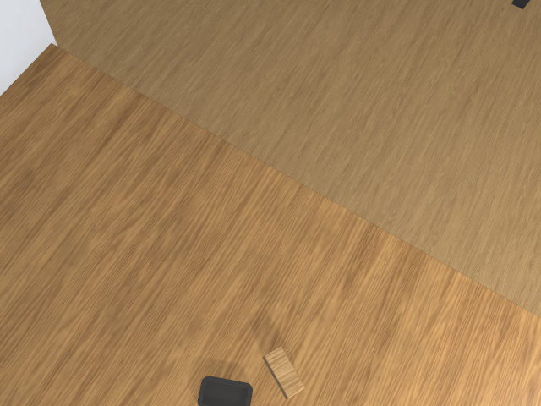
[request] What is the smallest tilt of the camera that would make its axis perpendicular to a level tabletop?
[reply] ~23°.
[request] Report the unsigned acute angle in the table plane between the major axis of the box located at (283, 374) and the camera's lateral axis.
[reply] ~59°.
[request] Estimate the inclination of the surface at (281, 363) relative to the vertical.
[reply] ~90°.
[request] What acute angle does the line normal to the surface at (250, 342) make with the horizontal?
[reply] ~90°.
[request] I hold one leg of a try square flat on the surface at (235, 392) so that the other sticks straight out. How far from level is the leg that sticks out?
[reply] ~90°.
